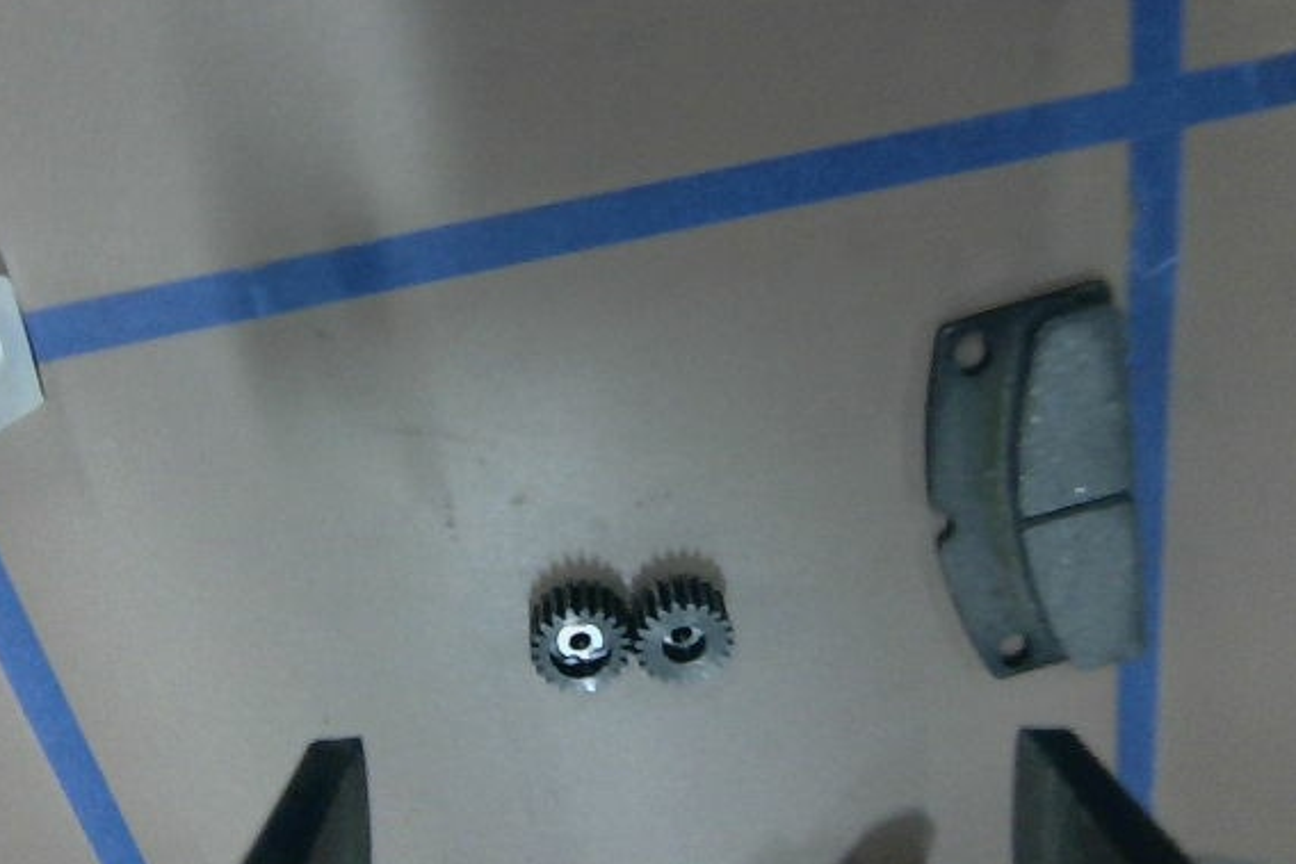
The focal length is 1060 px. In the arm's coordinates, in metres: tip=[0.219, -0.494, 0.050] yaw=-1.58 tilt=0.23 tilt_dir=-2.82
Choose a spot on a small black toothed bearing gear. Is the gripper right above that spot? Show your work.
Small black toothed bearing gear: at (578, 618)
Where the gripper would land: (636, 542)
Error right in the picture: about -0.013 m
Error up in the picture: about -0.013 m
Picture right, in the arm's axes = (cos(yaw), sin(yaw)) = (cos(-1.58), sin(-1.58)) = (-0.009, -1.000)
Picture up, in the arm's axes = (-sin(yaw), cos(yaw)) = (1.000, -0.009)
Move = error right * picture right + error up * picture up = -0.013 * (-0.009, -1.000) + (-0.013) * (1.000, -0.009) = (-0.013, 0.013) m
Target = tip + move = (0.219, -0.494) + (-0.013, 0.013) = (0.206, -0.481) m
Length of the move = sqrt((-0.013)^2 + 0.013^2) = 0.018 m
Lined up (within 0.02 m)? 0.018 < 0.02, so yes
